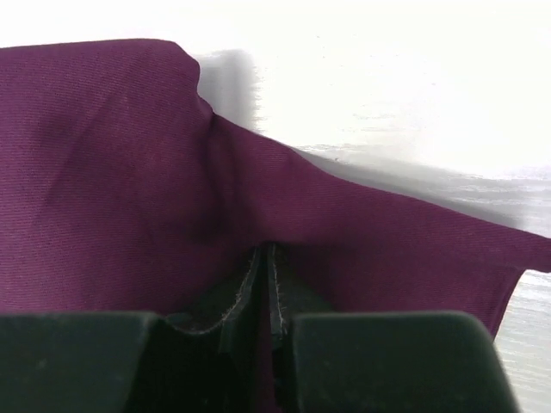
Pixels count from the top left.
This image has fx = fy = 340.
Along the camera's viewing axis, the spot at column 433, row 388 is 1.2 inches out.
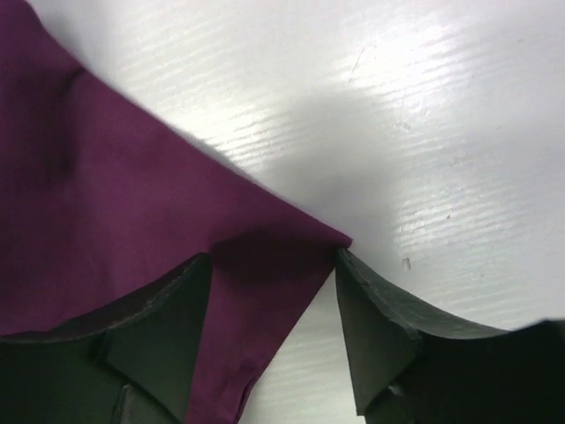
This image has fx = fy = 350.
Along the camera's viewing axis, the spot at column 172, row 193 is 5.9 inches out.
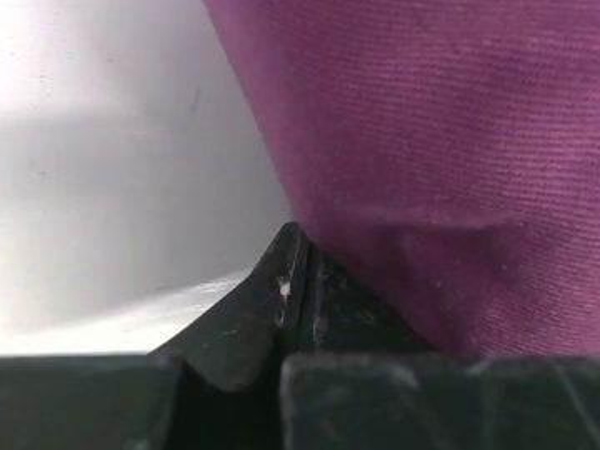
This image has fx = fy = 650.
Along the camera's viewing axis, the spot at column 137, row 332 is 5.7 inches out.
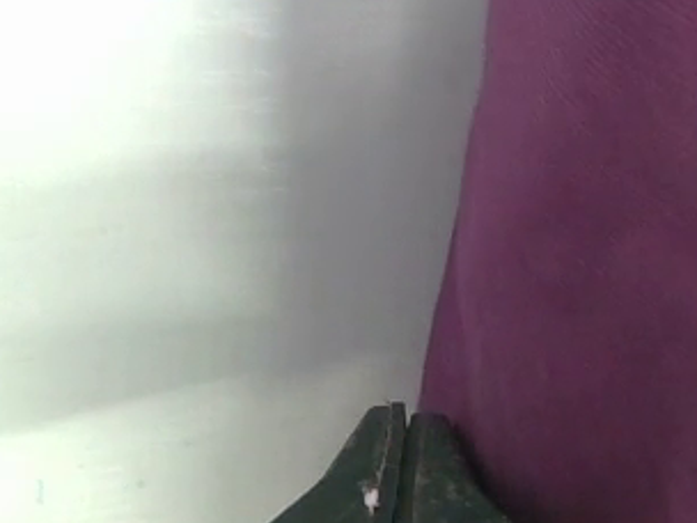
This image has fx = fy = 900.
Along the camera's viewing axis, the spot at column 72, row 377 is 6.0 inches out.
